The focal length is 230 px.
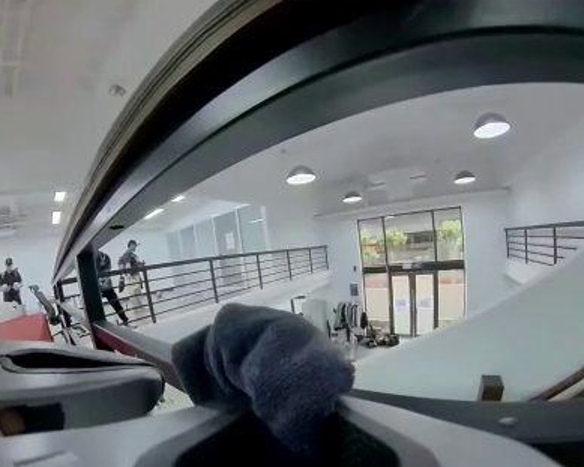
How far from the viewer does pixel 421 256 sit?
7.216 metres

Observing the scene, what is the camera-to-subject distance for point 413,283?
7.274 metres

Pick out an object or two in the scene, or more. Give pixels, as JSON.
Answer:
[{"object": "cloth", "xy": [258, 365]}]

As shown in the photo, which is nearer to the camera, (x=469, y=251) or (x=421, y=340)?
(x=421, y=340)

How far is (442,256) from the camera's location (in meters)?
6.832

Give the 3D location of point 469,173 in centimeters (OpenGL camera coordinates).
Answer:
(429.2, 165.2, -481.6)

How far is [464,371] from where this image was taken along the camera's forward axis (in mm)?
1131

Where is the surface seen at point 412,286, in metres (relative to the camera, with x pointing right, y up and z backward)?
(4.254, -1.722, -7.279)

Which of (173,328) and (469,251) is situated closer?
(173,328)

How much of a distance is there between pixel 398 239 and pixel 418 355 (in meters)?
6.957

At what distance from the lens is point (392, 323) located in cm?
751.6

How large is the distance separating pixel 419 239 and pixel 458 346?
6926 millimetres

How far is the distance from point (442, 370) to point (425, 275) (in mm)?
6883

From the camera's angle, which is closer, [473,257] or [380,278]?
[473,257]

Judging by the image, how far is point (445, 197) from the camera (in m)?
6.768

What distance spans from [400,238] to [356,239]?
1560 mm

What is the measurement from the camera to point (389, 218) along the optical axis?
7.839 metres

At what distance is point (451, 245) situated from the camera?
667.8cm
